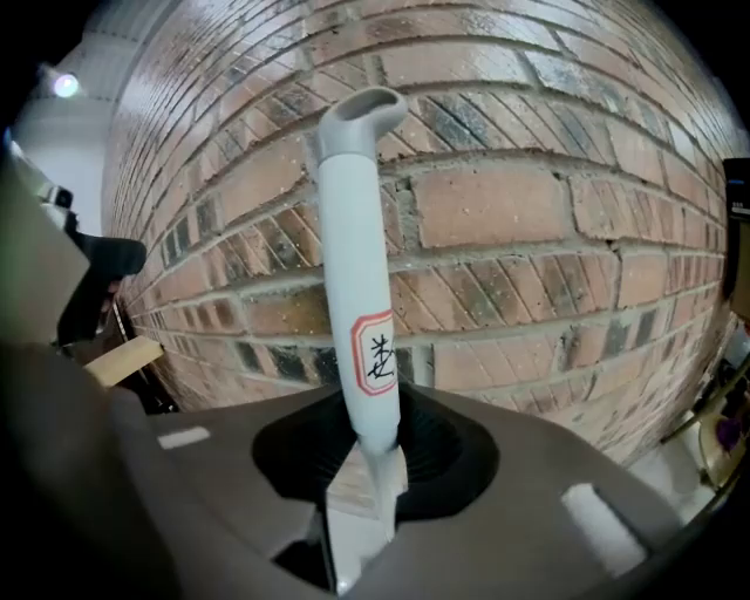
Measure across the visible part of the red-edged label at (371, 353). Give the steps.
Real size ≈ 1.7 cm
Opposite edges: (353, 355), (394, 351)
Apparent size = √((394 - 353)² + (355 - 351)²) = 41 px
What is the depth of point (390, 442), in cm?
7.8
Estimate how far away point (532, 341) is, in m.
0.11
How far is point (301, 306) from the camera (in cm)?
14.5
